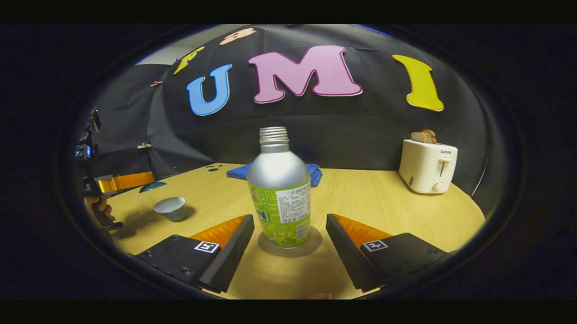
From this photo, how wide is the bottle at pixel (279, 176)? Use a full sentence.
Side to side, the width of the bottle at pixel (279, 176) is about 6.5 centimetres.
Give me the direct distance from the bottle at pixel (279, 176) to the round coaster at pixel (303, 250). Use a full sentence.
The vector from the bottle at pixel (279, 176) to the round coaster at pixel (303, 250) has a length of 13.6 centimetres.
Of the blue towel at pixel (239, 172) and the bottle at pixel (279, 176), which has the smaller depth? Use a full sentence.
When the blue towel at pixel (239, 172) and the bottle at pixel (279, 176) are compared by distance to the camera, the closer is the bottle.
